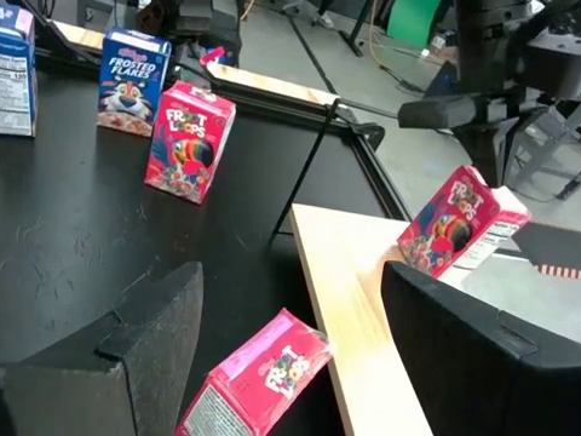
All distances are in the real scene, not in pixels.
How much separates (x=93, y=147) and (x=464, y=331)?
1.649 ft

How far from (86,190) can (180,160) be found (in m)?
0.109

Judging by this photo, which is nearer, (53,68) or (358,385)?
(358,385)

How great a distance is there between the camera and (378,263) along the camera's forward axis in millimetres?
446

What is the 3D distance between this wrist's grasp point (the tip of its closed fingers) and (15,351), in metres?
0.281

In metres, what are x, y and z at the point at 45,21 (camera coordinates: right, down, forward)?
(-0.348, -0.279, 0.532)

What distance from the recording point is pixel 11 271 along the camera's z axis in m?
0.321

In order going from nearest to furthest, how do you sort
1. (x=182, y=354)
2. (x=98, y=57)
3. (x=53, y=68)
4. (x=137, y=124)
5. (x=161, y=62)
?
(x=182, y=354) → (x=161, y=62) → (x=137, y=124) → (x=53, y=68) → (x=98, y=57)

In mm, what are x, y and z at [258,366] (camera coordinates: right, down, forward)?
(-18, 80, 213)

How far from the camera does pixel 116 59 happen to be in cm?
45.7

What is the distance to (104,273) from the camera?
35.7 cm

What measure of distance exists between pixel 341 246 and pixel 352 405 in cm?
17.8

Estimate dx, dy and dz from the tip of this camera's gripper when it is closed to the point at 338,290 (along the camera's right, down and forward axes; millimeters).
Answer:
(43, 53, 283)

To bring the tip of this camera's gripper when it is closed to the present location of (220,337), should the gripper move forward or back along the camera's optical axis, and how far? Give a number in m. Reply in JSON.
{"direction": "forward", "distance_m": 0.246}

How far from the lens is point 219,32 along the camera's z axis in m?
1.993

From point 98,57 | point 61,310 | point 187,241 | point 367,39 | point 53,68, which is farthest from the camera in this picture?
point 367,39

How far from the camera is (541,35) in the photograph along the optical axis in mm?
327

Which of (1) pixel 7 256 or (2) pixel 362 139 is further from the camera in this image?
(2) pixel 362 139

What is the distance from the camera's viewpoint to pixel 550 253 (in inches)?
102.29

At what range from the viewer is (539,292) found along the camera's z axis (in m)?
2.259

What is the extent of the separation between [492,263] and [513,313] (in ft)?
1.149

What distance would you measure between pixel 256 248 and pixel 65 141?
269 millimetres

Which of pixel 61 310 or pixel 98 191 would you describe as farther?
pixel 98 191

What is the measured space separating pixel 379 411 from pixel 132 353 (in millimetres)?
298

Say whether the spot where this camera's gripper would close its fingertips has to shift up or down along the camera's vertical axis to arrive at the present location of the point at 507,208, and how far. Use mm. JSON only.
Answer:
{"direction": "up", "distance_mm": 26}

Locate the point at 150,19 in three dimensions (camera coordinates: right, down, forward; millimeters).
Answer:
(-206, -291, 563)

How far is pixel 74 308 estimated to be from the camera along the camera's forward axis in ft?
1.055
